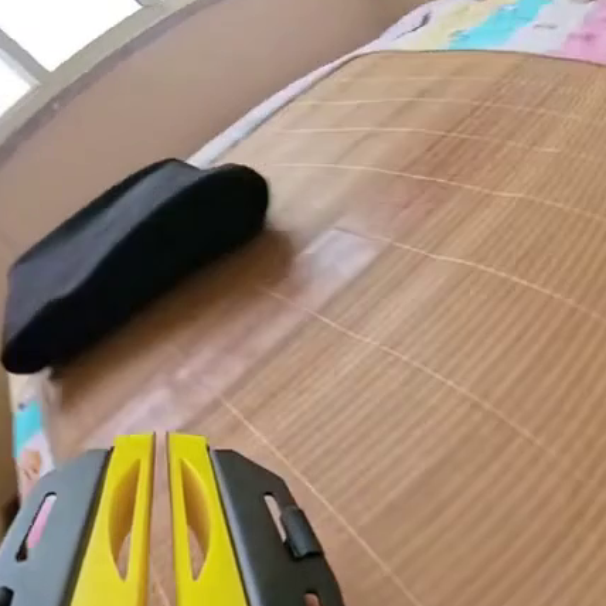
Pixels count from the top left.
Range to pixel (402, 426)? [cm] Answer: 21.7 centimetres
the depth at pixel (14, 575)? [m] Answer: 0.046 metres
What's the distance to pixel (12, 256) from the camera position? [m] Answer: 0.990 metres
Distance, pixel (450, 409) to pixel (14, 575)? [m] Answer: 0.216 metres
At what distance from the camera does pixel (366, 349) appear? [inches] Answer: 10.7 inches
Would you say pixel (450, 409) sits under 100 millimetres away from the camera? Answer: nope
